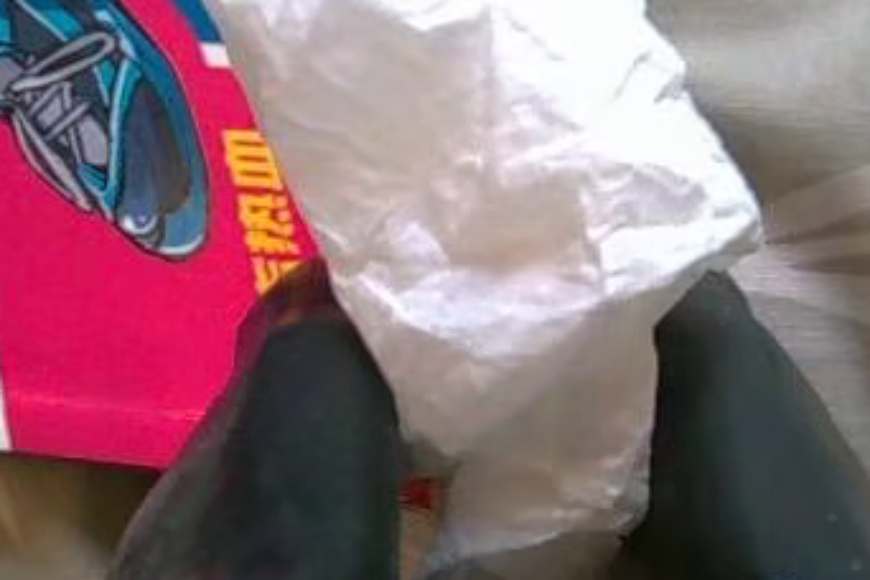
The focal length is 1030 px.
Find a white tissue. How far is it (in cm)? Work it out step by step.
Position in the image: (512, 184)
Edge pixels: (360, 325), (752, 198)
Apparent span = √((752 - 360)² + (325 - 198)²) = 412 px
Real span ≈ 2.9 cm
Distance from the camera = focal length · real span / apparent span = 1030 · 2.9 / 412 = 7.2 cm
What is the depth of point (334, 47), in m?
0.070
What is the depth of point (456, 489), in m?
0.077
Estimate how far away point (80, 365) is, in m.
0.116
